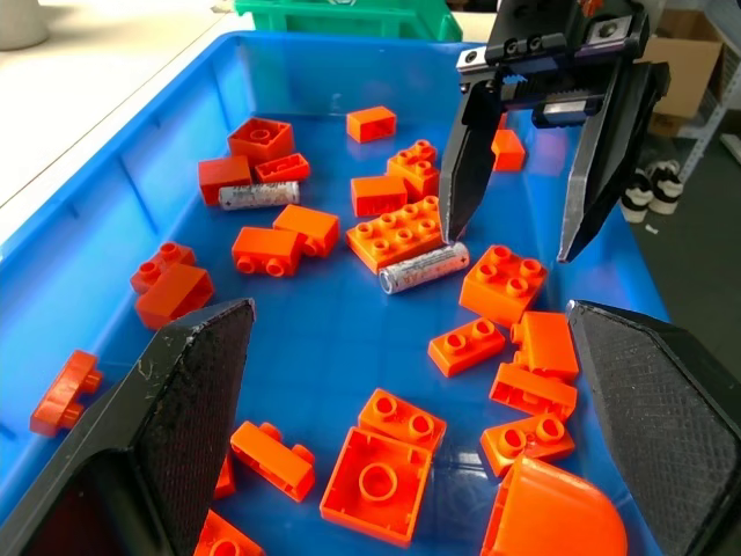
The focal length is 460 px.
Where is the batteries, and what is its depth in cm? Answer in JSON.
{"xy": [425, 266], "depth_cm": 22.7}
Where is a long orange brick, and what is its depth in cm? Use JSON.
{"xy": [396, 232], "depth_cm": 24.4}
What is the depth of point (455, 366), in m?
0.192
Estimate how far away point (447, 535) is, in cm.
15.1
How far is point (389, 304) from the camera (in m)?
0.224
